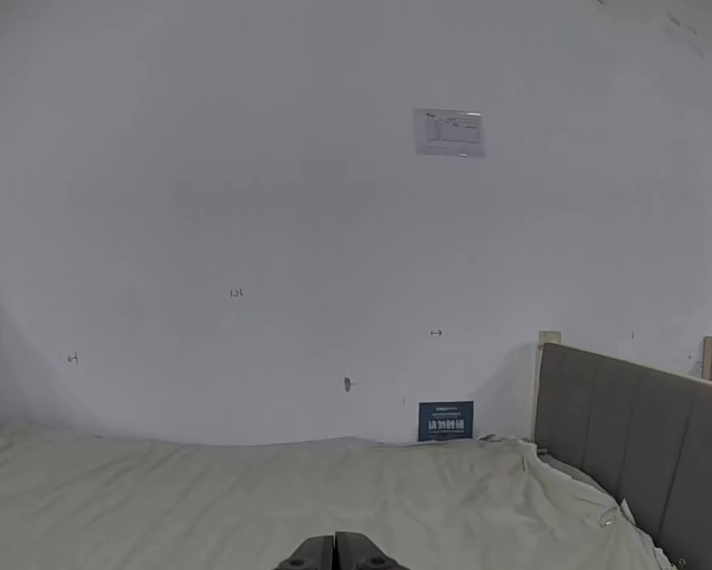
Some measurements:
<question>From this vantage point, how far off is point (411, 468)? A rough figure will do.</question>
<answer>Close to 92 cm.</answer>
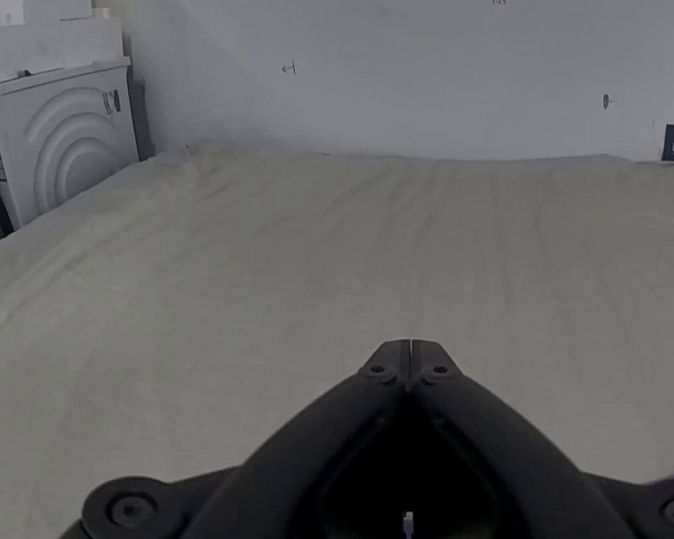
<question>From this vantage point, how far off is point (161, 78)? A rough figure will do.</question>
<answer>Close to 131 cm.</answer>
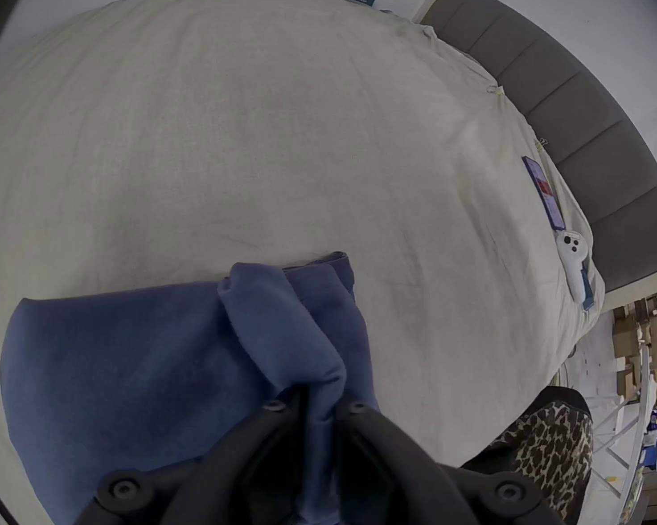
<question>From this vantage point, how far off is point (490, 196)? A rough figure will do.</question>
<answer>Close to 28 cm.</answer>
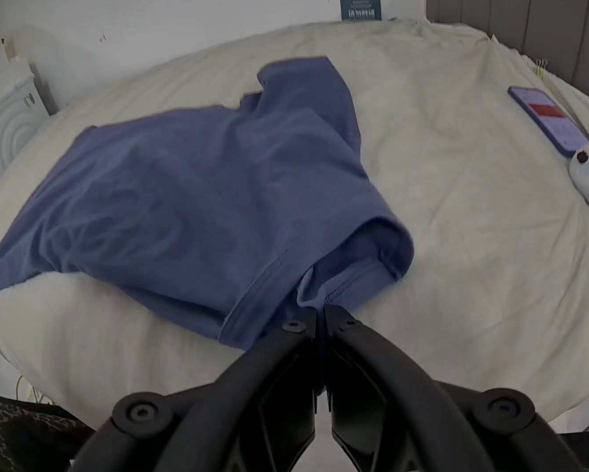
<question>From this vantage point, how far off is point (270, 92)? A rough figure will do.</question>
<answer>Close to 27 cm.</answer>
